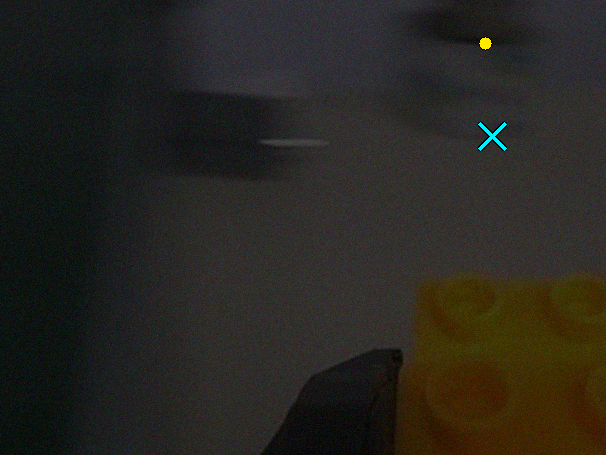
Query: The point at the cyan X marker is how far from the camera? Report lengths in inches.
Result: about 22.5 inches
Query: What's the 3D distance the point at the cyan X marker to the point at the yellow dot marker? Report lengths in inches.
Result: about 2.3 inches
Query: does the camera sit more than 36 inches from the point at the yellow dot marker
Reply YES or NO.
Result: NO
